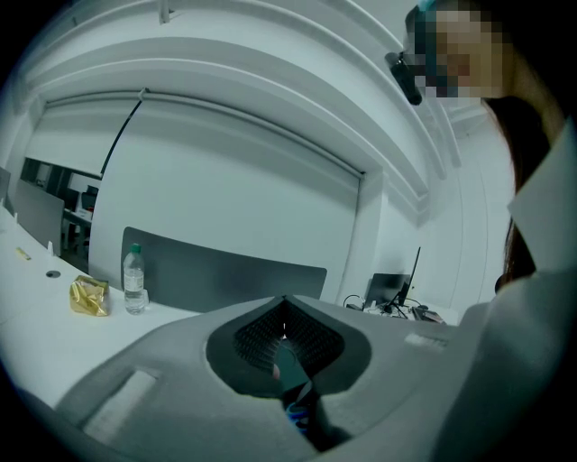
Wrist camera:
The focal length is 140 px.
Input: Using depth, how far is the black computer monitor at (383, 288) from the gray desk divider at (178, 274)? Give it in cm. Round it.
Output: 121 centimetres
